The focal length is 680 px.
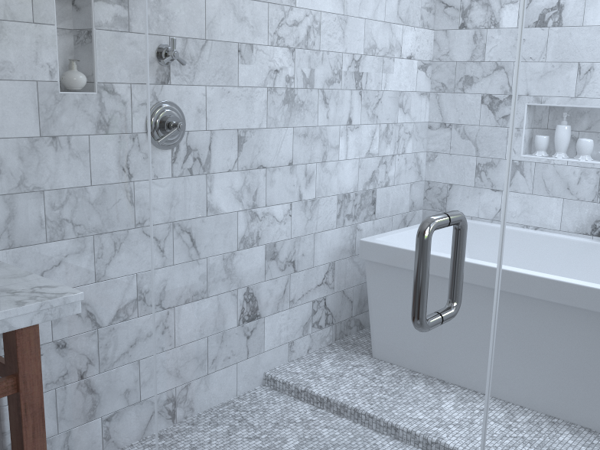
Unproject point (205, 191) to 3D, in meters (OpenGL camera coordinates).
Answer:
(-0.57, 0.20, -4.13)

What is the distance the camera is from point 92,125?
421cm

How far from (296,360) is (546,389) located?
1.43 metres

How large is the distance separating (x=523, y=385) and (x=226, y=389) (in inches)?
65.4

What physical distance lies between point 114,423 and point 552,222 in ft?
10.2

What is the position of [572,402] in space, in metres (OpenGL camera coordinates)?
(1.48, -0.97, -3.62)

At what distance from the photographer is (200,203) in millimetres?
4097

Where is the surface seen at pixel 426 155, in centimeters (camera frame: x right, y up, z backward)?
(96, 52, -510)

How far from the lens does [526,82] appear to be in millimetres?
4936

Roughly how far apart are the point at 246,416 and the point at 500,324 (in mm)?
1532

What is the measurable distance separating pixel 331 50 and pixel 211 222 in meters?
1.58

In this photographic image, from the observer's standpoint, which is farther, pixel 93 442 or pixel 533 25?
pixel 533 25

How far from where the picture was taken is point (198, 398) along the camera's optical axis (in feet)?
12.4

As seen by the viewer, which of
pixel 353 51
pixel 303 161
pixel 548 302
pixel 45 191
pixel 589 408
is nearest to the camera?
pixel 589 408

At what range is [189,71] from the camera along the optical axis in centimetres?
437

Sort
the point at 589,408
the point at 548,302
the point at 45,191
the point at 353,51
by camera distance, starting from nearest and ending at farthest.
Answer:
the point at 589,408, the point at 548,302, the point at 45,191, the point at 353,51

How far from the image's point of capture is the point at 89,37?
439cm

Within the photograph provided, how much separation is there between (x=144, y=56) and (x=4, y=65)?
0.90m

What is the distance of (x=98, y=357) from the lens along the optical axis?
3.83 meters

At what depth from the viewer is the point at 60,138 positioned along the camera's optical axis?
4.21m

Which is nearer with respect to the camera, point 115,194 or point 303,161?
point 115,194

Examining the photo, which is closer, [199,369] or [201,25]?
[199,369]

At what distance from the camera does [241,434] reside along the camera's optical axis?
351 centimetres
